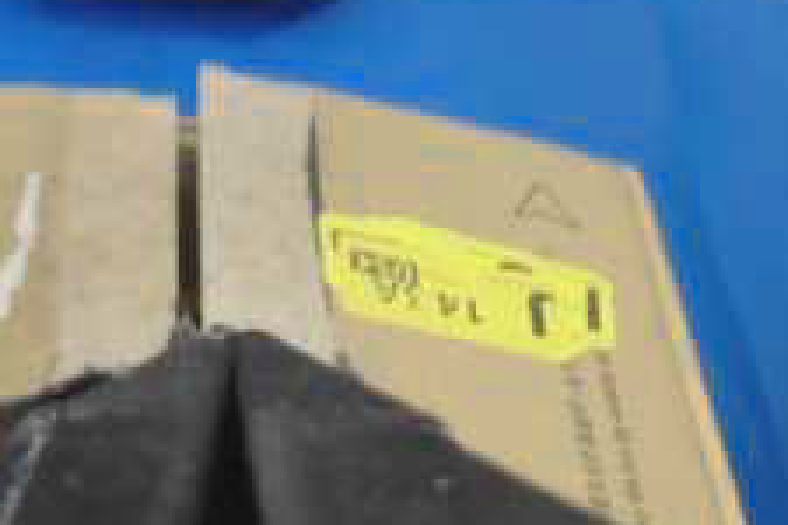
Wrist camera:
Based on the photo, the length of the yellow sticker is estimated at 2.4 inches.
